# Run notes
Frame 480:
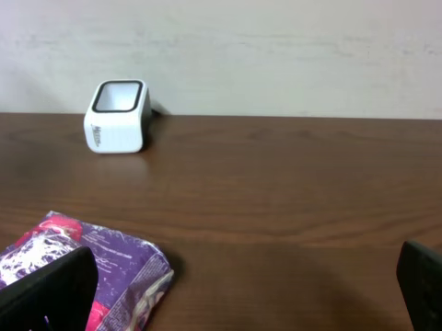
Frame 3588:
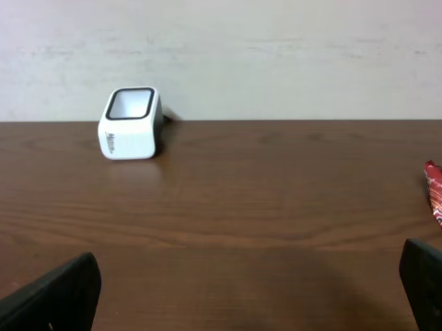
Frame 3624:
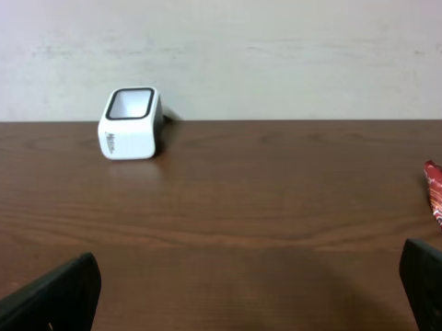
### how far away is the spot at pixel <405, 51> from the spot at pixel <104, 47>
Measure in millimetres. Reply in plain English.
It comes to 547 mm.

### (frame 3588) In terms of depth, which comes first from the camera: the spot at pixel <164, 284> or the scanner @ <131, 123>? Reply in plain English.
The spot at pixel <164, 284> is in front.

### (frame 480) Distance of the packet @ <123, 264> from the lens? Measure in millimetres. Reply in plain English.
229 mm from the camera.

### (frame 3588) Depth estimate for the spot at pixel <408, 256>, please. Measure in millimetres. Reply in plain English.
Depth: 88 mm.

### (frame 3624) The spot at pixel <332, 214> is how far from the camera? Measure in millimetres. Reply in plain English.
Estimated at 354 mm.

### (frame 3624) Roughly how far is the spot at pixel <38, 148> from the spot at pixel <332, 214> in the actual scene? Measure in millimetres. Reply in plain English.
Looks like 510 mm.

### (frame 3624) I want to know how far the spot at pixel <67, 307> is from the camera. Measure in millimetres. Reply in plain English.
I'd say 83 mm.

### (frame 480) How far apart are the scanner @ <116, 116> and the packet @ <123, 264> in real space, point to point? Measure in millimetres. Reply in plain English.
Roughly 290 mm.

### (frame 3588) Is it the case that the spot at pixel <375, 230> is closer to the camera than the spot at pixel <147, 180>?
Yep

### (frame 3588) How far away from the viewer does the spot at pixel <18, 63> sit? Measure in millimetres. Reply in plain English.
Somewhere near 606 mm.

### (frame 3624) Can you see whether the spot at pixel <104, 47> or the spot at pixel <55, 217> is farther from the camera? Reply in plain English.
It would be the spot at pixel <104, 47>.

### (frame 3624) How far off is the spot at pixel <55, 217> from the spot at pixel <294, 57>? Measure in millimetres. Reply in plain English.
I'd say 452 mm.

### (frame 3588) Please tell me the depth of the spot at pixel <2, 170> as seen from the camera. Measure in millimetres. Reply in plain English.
Looks like 493 mm.

